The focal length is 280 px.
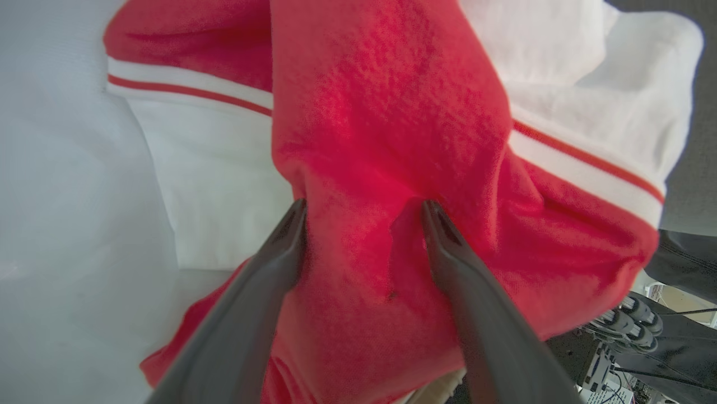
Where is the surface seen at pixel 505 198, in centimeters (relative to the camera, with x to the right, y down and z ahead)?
(5.3, 0.3, 9.8)

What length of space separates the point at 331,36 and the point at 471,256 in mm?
82

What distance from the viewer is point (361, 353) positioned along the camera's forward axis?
0.09 m

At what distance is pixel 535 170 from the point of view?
0.10 metres

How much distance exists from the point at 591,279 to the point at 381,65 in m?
0.10

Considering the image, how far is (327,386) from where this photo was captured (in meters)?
0.09

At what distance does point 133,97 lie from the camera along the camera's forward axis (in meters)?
0.12

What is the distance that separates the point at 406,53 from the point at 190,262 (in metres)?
0.15

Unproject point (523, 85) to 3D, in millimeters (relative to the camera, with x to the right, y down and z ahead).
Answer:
(62, -40, 103)

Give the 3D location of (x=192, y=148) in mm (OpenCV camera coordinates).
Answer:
(-89, -23, 143)

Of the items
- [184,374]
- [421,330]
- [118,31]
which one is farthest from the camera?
[118,31]

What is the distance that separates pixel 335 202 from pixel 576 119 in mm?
92

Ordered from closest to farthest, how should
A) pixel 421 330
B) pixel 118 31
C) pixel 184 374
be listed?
pixel 184 374, pixel 421 330, pixel 118 31

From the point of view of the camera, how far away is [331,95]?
0.307ft

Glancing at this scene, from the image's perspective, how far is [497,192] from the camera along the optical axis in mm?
98

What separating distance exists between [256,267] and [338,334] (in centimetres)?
3.8

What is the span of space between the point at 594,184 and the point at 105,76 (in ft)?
0.67

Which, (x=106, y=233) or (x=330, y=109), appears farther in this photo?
(x=106, y=233)

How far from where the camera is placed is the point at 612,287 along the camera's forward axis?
9.2cm

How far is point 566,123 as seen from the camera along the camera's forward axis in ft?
0.32

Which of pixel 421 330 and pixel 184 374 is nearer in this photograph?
pixel 184 374

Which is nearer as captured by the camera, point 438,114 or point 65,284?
point 438,114

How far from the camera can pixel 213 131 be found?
0.14 meters
